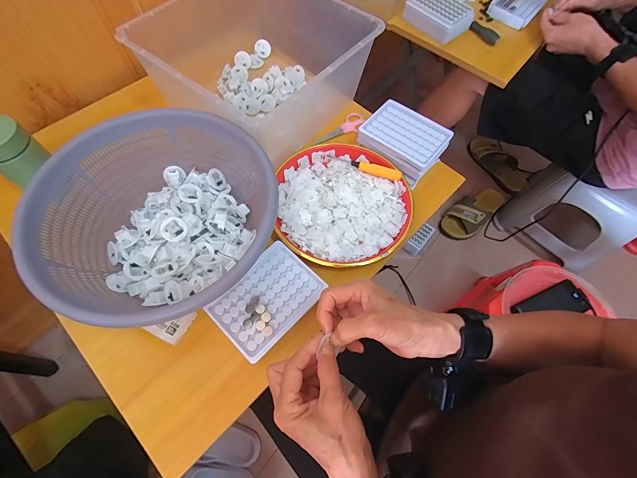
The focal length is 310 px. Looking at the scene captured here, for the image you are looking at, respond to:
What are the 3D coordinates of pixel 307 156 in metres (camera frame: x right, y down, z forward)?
(-0.019, -0.139, 0.524)

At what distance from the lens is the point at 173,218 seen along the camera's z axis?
0.424 meters

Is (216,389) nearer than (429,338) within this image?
No

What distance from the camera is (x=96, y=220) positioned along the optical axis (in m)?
0.444

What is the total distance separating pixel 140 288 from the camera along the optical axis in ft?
1.325

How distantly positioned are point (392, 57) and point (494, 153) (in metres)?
0.503

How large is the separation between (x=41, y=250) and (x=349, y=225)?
0.382 m

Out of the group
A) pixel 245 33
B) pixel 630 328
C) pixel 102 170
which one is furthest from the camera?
pixel 245 33

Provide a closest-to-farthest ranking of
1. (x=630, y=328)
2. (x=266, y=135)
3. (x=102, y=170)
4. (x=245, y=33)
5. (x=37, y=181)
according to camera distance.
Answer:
(x=630, y=328)
(x=37, y=181)
(x=102, y=170)
(x=266, y=135)
(x=245, y=33)

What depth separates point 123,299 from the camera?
0.399m

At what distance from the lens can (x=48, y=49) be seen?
20.07 inches

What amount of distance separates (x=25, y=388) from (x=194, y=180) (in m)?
0.816

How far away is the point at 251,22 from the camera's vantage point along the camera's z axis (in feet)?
2.063

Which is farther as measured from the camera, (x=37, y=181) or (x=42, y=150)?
(x=42, y=150)

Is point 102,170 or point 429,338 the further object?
point 102,170

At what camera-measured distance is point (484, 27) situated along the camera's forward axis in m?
0.719

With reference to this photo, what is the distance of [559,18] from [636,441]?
2.752ft

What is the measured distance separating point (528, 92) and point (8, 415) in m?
1.485

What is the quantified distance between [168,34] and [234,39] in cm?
13.0

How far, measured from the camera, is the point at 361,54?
526 millimetres

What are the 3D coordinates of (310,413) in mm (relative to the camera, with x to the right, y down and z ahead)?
(-7, 148, 262)

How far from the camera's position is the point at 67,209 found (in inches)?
15.91

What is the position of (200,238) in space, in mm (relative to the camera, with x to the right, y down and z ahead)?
(-167, -1, 438)
